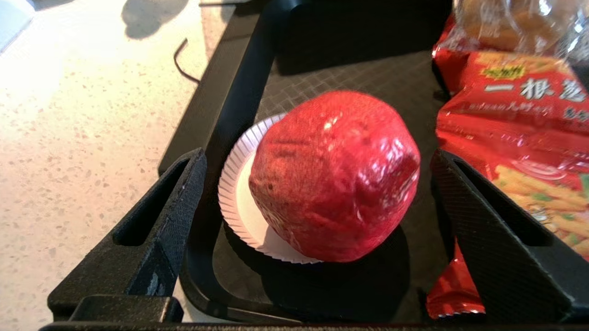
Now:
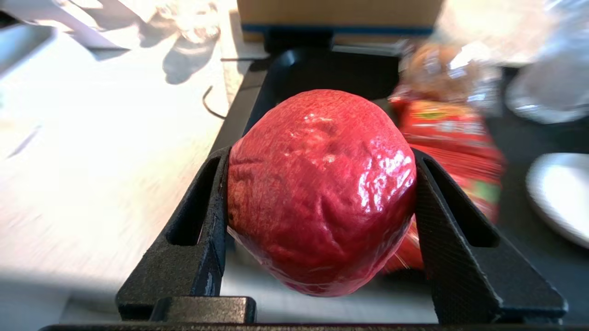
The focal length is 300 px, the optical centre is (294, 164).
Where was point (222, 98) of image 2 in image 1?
[200, 55]
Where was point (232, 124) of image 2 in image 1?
[210, 92]
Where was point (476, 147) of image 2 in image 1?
[582, 122]
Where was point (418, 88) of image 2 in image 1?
[479, 34]
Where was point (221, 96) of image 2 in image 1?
[198, 52]
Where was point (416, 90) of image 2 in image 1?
[475, 37]
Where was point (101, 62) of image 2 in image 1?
[43, 12]
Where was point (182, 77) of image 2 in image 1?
[148, 28]
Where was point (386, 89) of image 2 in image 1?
[424, 39]
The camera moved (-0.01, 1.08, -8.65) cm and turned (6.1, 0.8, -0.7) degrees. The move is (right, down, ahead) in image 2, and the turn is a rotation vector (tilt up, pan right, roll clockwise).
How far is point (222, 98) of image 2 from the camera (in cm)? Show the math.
In image 1: (200, 55)
Lens distortion: small
Corrected for the turn = (200, 55) rotated by (-6.1, -0.8, 0.7) degrees = (200, 88)
Disparity in x = 200 - 222 = -22 px
Pixels from centre = 200 - 294 = -94 px
Depth = (focal length × move right - pixels from centre × move ahead) / disparity = (300 × (-0.01) - (-94) × (-8.65)) / (-22) = (-3 - 813.1) / (-22) = -816.1 / (-22) = 37.1 cm
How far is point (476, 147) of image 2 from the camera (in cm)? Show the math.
In image 1: (582, 122)
Lens distortion: small
Corrected for the turn = (582, 122) rotated by (-6.1, -0.8, 0.7) degrees = (572, 158)
Disparity in x = 572 - 476 = 96 px
Pixels from centre = 572 - 294 = 278 px
Depth = (focal length × move right - pixels from centre × move ahead) / disparity = (300 × (-0.01) - 278 × (-8.65)) / 96 = (-3 - (-2404.7)) / 96 = 2401.7 / 96 = 25.0 cm
